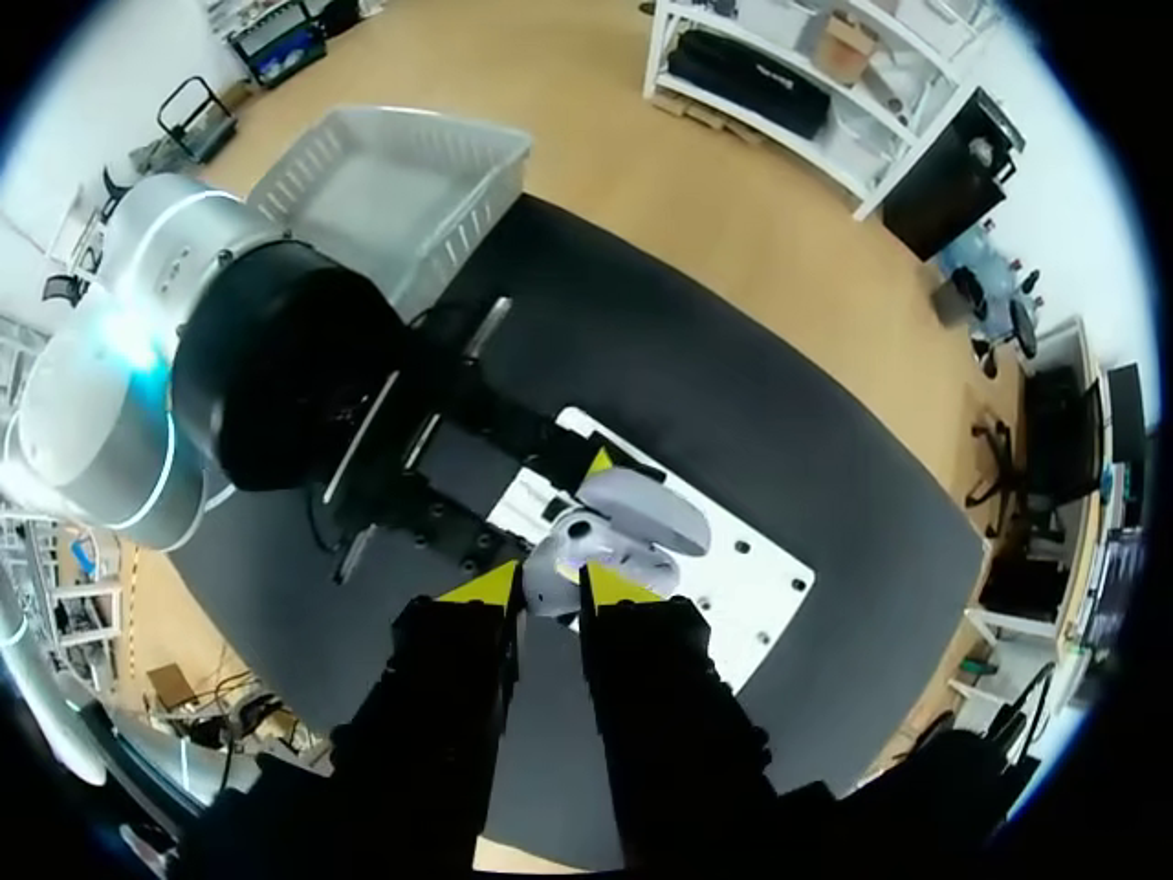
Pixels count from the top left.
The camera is thirty-three centimetres above the work surface.
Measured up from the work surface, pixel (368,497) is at twenty centimetres.
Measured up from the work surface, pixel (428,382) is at twenty centimetres.
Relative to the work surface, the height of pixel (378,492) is twenty centimetres.
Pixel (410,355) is twenty-one centimetres above the work surface.
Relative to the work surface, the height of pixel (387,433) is twenty centimetres.
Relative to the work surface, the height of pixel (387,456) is twenty centimetres.
